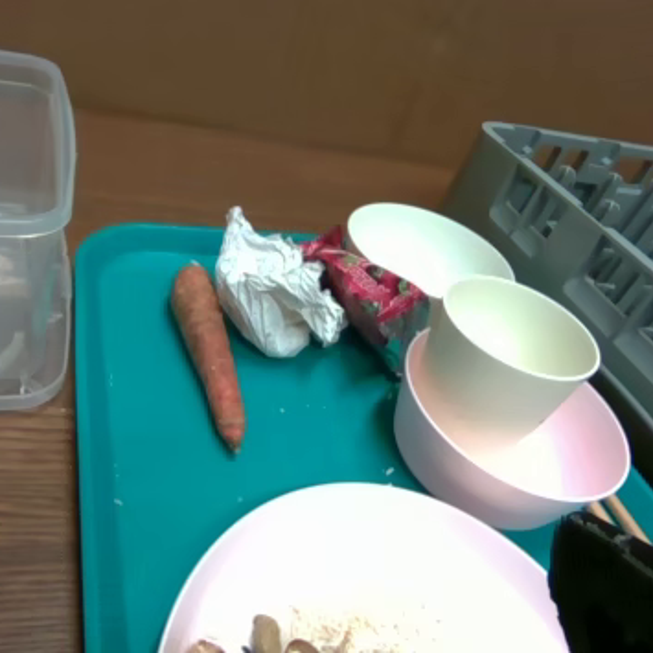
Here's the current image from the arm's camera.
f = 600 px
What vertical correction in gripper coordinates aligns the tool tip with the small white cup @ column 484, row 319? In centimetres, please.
Down: 6.0 centimetres.
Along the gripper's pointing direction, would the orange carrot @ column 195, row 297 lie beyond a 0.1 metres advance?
Yes.
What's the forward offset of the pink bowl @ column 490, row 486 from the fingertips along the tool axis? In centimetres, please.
13.8 centimetres.
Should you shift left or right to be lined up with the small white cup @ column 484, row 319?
Right.
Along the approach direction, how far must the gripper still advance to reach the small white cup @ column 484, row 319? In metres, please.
0.204 metres.
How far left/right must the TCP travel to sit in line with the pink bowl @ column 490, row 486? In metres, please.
Right: 0.100 metres.
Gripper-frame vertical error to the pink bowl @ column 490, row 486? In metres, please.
Down: 0.112 metres.
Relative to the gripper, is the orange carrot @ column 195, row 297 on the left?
Yes.
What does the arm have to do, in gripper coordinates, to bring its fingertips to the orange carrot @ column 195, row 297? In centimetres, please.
Left: 4.1 centimetres, down: 6.5 centimetres and forward: 24.3 centimetres.
